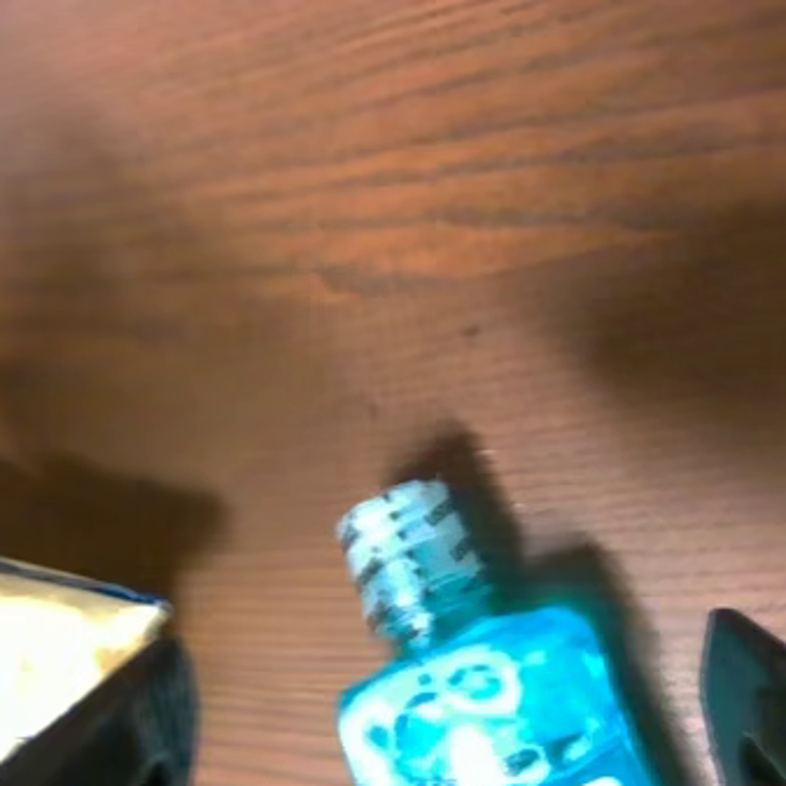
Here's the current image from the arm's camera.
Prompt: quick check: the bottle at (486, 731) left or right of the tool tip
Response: Right

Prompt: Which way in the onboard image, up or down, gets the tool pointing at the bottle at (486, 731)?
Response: Down

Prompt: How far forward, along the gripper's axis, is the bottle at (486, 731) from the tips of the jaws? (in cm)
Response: 5.2 cm

